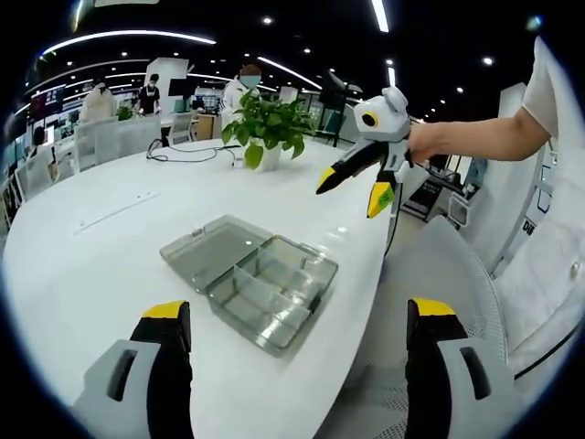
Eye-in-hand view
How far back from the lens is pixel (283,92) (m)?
4.75 m.
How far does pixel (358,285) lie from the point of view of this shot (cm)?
I'd say 31 cm.
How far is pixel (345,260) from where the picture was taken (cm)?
Depth: 36 cm.
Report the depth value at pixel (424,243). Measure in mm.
Close to 293 mm.
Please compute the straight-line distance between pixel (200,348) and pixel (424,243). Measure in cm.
Approximately 38 cm.
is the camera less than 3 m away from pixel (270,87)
No
